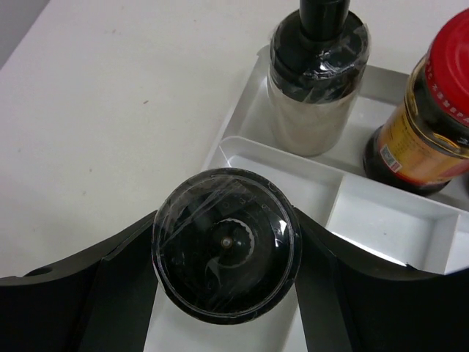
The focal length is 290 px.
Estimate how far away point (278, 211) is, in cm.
11.1
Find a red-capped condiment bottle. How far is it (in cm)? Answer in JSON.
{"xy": [414, 154], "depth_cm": 16.9}
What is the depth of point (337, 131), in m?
0.23
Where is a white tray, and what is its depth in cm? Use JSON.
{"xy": [401, 226], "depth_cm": 22.7}
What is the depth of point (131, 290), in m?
0.10
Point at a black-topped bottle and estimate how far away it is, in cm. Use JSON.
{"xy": [319, 44], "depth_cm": 15.4}
